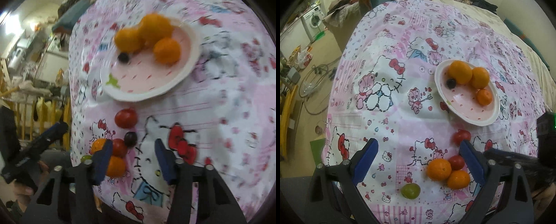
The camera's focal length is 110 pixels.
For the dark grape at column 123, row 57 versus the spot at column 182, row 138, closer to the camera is the spot at column 182, row 138.
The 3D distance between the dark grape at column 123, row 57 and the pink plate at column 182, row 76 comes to 5.3 inches.
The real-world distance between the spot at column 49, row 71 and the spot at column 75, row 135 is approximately 95.1 inches.
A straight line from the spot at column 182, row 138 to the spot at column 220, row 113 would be 2.3 inches long.
